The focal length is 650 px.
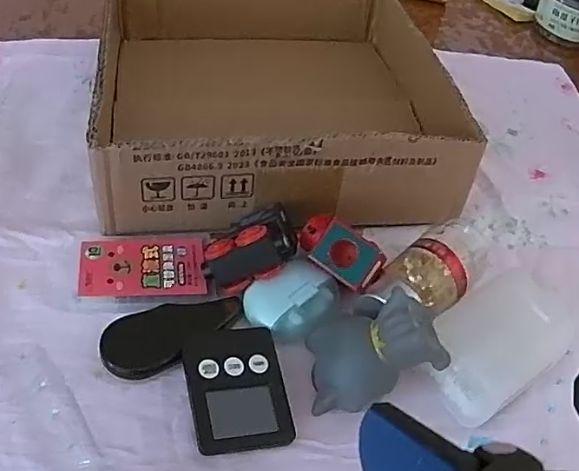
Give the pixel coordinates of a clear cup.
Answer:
(62,449)

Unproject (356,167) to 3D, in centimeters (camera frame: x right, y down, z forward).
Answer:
(4.2, -4.2, 39.9)

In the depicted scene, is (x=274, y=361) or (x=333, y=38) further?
(x=333, y=38)

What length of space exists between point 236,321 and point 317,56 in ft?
0.979

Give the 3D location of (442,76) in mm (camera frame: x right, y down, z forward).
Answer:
(116, -116, 462)

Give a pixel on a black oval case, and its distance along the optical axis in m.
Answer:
[149, 341], 0.347 m

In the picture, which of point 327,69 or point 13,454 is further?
point 327,69

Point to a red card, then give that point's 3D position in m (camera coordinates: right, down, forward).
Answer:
(141, 268), at (-0.090, 0.020, 0.384)

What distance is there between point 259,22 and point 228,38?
0.109ft

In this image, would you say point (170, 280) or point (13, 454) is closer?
point (13, 454)

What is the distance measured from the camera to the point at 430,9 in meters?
0.711

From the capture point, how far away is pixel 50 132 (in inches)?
18.63

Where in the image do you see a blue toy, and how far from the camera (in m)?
(288, 299), 0.368 m

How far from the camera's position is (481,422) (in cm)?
34.2

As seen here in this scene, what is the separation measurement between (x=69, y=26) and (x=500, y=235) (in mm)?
448

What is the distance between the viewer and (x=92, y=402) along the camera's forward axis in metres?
0.327

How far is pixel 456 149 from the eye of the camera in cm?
40.2

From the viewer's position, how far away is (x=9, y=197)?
0.418m

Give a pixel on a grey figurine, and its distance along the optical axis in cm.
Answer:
(366, 362), 32.8 cm

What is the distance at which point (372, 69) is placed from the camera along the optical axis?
57.2 cm

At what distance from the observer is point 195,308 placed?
0.367 meters

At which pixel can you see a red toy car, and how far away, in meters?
(249, 249), 0.366 meters

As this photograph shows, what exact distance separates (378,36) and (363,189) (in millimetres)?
237
